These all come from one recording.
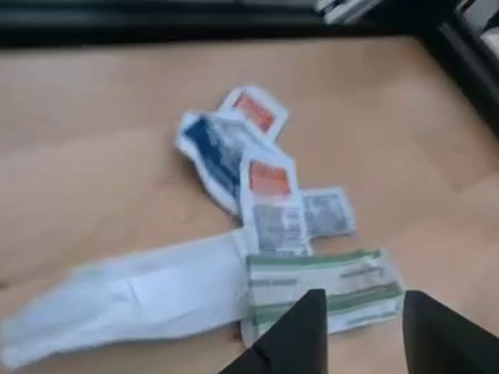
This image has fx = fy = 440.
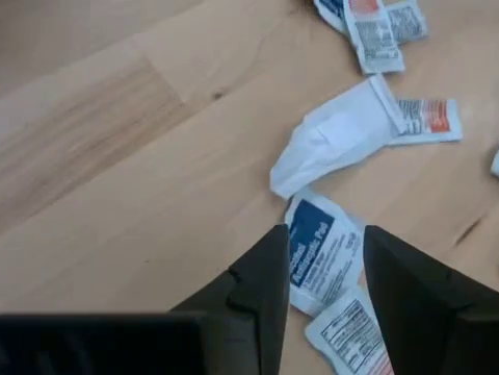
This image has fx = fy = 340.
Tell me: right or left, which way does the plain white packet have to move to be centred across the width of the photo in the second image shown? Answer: Left.
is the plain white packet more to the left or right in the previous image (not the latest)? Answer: Left.
